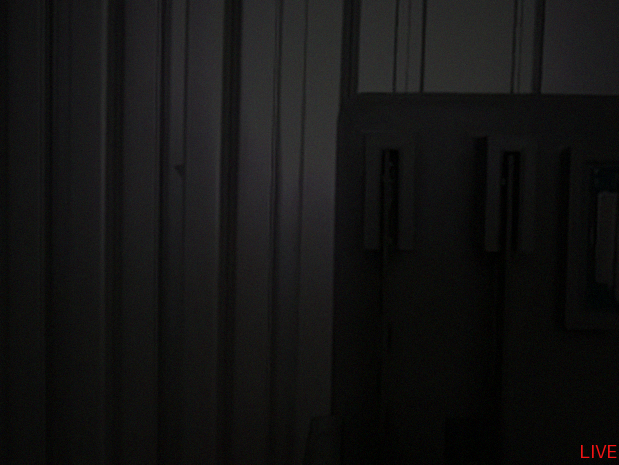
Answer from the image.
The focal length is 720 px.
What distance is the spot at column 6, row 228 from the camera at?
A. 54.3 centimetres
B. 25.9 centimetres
B

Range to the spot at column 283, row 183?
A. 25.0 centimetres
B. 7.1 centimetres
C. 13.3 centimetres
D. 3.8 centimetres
A

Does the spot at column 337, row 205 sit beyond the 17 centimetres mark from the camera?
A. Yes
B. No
A

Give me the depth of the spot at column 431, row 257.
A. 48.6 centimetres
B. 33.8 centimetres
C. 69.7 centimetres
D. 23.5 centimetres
D

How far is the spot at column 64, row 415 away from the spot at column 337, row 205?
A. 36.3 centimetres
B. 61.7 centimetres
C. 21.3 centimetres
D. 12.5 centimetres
D

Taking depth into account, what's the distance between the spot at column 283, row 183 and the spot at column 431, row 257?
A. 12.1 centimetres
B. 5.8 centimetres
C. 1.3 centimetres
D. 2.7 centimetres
B

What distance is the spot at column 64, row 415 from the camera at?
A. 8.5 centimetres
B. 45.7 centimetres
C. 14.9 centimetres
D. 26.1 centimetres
D

